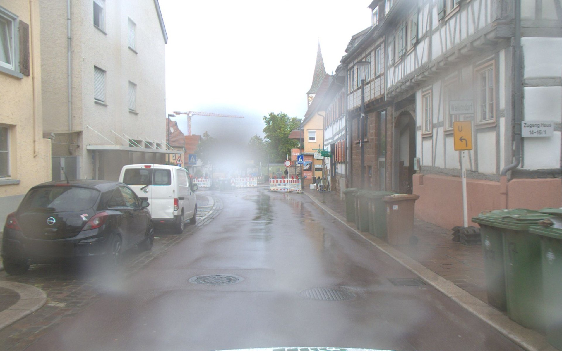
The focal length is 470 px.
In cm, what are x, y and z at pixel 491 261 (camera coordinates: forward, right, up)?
(556, 242, -100)

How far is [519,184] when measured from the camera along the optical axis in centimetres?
934

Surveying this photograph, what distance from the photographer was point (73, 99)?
17136mm

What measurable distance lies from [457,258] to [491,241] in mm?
3160

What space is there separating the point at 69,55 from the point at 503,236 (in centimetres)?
1622

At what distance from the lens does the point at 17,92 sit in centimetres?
1282

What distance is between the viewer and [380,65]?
70.0 ft

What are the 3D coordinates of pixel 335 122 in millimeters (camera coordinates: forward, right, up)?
(33435, 3563, 3397)

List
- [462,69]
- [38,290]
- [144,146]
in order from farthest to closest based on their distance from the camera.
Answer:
[144,146] > [462,69] > [38,290]

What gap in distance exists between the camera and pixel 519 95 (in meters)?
9.37

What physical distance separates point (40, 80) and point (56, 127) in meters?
3.45

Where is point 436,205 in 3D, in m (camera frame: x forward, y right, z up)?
(14.08, 4.49, -0.92)

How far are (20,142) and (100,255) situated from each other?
7.56 m

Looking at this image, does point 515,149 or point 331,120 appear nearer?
point 515,149

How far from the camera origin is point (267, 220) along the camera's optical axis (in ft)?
128

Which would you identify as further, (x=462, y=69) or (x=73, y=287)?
(x=462, y=69)

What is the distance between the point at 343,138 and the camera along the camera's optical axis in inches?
1169

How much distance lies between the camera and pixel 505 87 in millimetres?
9768

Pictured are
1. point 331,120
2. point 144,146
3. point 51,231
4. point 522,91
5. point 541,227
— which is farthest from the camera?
point 331,120

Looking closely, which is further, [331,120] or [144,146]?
[331,120]

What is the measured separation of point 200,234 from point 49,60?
9.16 m

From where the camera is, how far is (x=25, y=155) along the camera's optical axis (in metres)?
13.2

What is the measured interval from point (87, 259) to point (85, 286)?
44 cm
